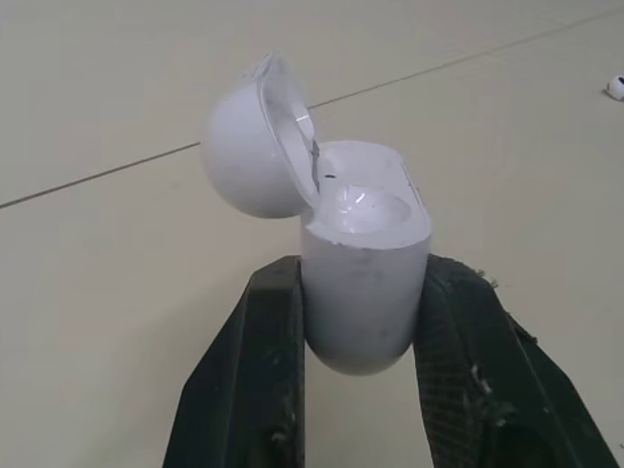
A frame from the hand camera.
3D distance between the point at (52, 224) and the point at (145, 158): 5.2 centimeters
closest to lens, the point at (430, 317) or the point at (52, 224): the point at (430, 317)
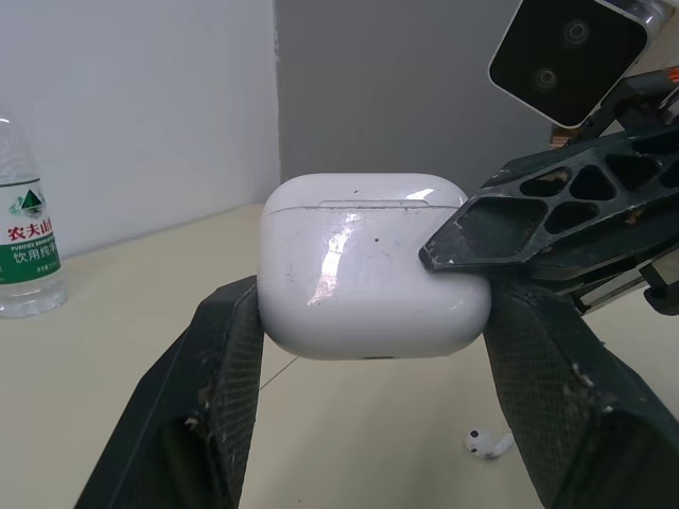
3D distance between the point at (611, 85) and the point at (408, 480): 20.4 centimeters
closest to lens, the point at (611, 85) or the point at (417, 287): the point at (417, 287)
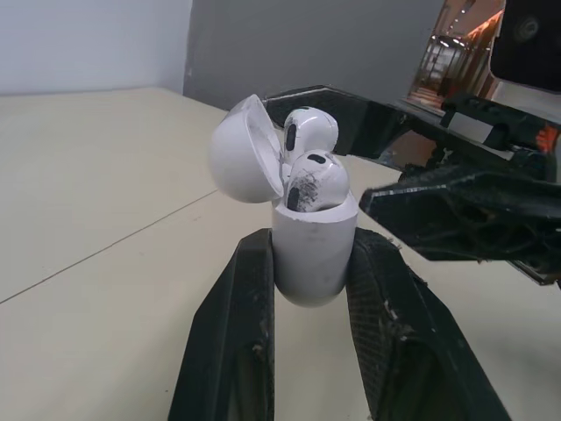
3D distance between the point at (542, 36) and the point at (247, 311): 13.5 centimeters
closest to lens, the point at (307, 225) or the point at (542, 36): the point at (307, 225)
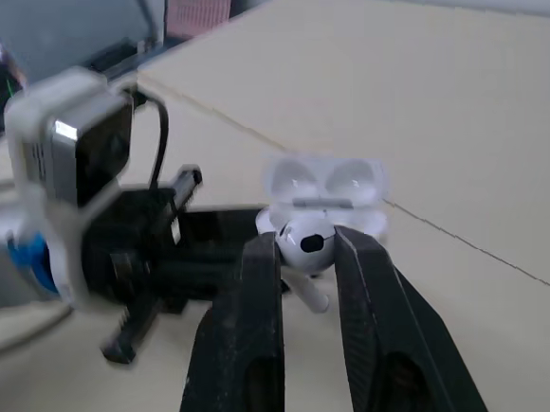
3D distance between the point at (98, 111) and the point at (46, 170): 2.8 centimeters
closest to lens, the point at (98, 111) or the point at (262, 237): the point at (262, 237)
